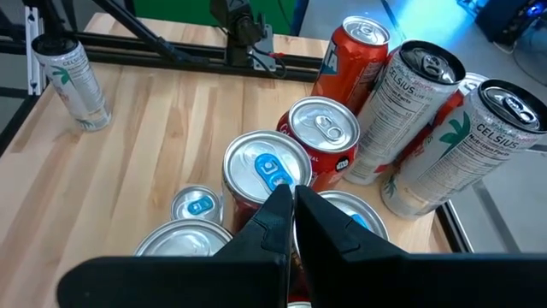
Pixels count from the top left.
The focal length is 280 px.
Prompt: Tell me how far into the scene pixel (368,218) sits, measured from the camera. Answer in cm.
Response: 15.5 cm.

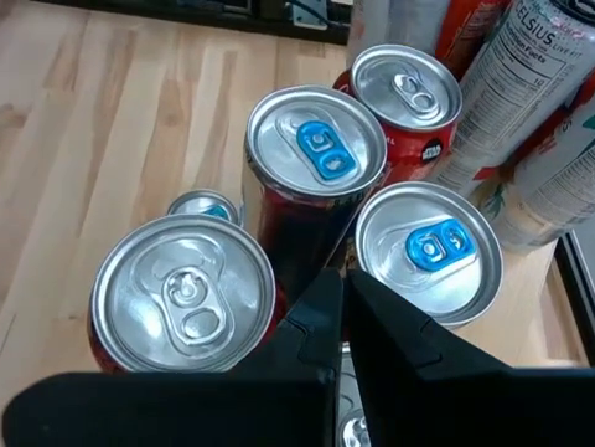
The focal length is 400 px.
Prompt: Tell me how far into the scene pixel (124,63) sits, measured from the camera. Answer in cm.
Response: 52.1 cm.

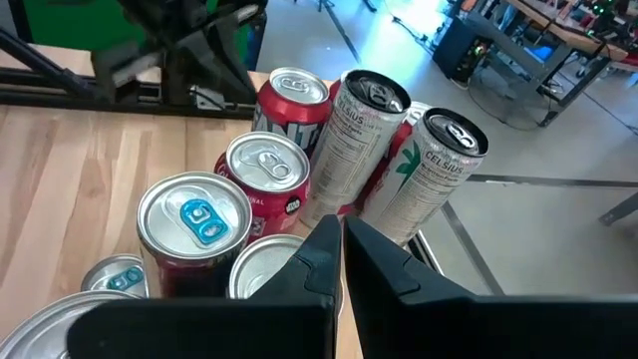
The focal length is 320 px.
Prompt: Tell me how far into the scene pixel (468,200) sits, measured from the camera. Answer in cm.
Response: 203.6 cm.

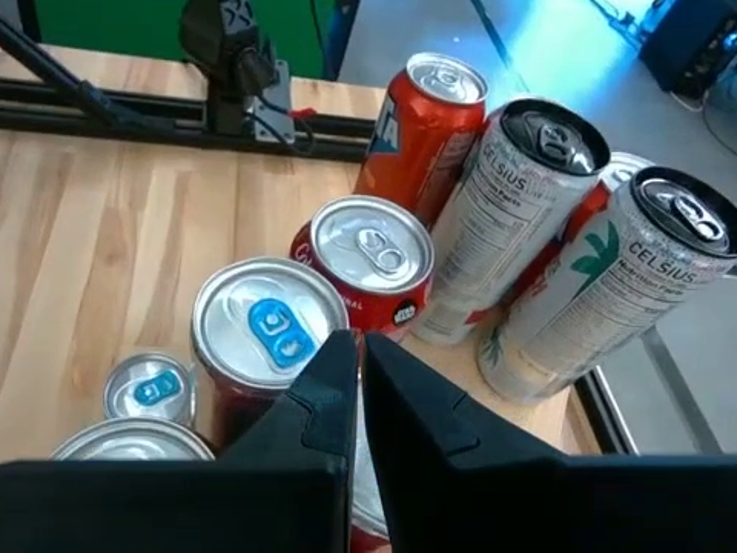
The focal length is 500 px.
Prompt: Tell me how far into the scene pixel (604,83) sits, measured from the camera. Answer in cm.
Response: 294.7 cm.

